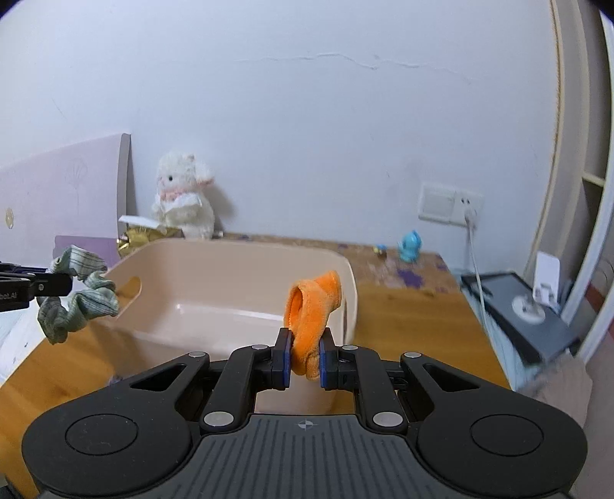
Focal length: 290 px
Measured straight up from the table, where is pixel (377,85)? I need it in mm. 389 mm.
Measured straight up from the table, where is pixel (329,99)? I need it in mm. 342 mm.
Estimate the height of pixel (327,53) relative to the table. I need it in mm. 455 mm.
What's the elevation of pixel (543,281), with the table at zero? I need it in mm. 62 mm.
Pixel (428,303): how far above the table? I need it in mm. 0 mm.
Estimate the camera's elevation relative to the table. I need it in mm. 279 mm.
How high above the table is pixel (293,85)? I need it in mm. 373 mm.
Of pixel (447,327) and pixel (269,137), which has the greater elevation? Pixel (269,137).
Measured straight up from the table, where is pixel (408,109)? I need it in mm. 343 mm.
